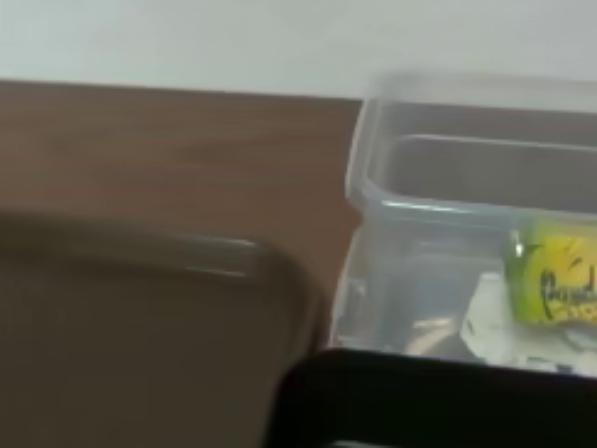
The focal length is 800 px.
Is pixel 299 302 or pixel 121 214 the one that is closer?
pixel 299 302

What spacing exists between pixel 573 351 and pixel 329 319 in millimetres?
113

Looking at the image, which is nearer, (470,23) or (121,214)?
(121,214)

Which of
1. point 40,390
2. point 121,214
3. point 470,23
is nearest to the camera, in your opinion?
point 40,390

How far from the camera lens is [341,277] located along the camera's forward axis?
41.4 centimetres

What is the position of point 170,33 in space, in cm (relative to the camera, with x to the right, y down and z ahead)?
(-9.9, -14.7, 60.6)

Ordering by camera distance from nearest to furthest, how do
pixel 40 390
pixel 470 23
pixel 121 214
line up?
pixel 40 390 < pixel 121 214 < pixel 470 23

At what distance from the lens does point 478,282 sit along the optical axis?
37.7 cm

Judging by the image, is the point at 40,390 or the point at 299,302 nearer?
the point at 40,390

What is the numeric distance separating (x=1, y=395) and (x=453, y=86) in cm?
38.9

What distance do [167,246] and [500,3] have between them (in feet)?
0.99

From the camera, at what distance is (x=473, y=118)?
1.269 feet

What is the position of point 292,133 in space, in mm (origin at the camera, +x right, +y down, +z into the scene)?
(-4, -64, 562)

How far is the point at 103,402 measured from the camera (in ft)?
1.11

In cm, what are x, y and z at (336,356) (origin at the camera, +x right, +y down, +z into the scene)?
(1.4, 5.0, 30.4)

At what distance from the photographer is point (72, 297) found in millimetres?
399

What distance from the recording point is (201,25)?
60.0cm

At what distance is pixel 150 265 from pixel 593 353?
8.82 inches

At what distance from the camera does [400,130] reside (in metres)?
0.38

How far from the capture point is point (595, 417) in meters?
0.30

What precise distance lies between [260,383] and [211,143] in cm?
24.1

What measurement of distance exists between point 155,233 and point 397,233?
170mm

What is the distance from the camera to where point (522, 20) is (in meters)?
0.56
